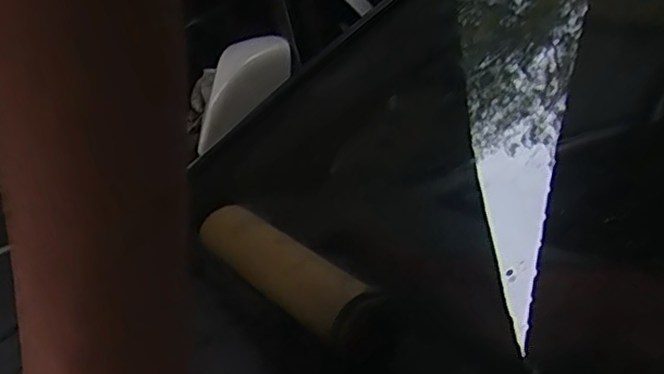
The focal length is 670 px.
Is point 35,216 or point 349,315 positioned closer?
point 35,216

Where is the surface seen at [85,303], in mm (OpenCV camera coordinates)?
(-89, 42, 242)

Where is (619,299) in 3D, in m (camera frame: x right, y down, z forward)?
(0.251, 0.098, 0.586)

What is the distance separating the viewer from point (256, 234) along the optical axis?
1.279ft

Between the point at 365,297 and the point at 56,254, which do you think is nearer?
the point at 56,254

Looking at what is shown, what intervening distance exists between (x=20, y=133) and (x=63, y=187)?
25 millimetres

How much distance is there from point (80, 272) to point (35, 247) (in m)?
0.018

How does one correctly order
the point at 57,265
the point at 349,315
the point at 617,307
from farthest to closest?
the point at 617,307 → the point at 349,315 → the point at 57,265

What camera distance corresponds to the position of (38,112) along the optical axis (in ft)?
0.818

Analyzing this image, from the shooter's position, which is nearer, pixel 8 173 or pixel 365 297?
pixel 8 173

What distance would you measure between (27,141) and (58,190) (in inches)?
0.83

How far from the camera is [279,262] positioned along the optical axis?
368 mm

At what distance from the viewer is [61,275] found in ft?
0.793

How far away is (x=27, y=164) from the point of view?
24.6 cm

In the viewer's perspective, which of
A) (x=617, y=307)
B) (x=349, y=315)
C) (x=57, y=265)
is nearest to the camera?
(x=57, y=265)

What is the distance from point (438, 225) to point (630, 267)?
0.180 metres

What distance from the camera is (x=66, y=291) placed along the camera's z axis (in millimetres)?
240

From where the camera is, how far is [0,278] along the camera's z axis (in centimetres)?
47.0

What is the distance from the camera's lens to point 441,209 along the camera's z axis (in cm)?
65.4

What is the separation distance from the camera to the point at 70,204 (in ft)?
0.818

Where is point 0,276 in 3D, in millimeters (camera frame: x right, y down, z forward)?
(-233, 63, 472)

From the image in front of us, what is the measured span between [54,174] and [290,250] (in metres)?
0.149
